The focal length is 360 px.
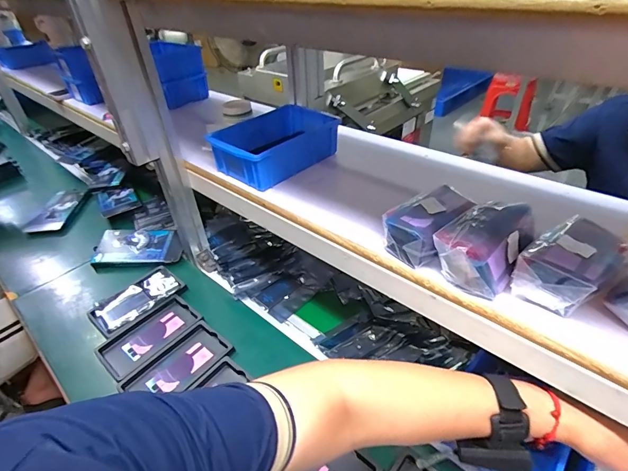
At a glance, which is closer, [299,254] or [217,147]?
[217,147]

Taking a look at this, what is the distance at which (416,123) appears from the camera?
1860mm

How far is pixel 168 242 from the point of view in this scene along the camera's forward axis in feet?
2.61

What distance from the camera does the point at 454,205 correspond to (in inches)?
16.42

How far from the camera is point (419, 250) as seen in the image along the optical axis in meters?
0.39

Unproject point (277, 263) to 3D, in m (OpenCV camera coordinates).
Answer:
(-0.073, 0.056, 0.733)

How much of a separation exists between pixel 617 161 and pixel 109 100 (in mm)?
1007

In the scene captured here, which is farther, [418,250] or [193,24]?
[193,24]

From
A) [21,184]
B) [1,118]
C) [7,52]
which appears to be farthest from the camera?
[1,118]

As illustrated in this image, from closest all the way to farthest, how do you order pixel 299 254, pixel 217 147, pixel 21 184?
pixel 217 147, pixel 299 254, pixel 21 184

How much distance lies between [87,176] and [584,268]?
1.22 m

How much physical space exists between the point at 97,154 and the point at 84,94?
20.8 centimetres

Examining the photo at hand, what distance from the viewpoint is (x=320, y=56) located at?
78.4cm

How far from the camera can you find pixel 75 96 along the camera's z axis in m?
0.94

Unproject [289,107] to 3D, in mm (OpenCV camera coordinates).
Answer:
(-45, -236, 675)

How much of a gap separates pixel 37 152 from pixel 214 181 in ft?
3.61

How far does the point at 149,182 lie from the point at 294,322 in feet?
2.14

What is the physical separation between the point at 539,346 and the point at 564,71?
0.24 m

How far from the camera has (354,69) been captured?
1.36 m

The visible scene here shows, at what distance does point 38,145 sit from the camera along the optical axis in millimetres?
1299

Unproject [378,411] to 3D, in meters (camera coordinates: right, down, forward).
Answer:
(0.058, 0.159, 0.329)

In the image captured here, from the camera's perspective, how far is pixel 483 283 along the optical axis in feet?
1.16

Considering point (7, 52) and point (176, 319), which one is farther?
point (7, 52)
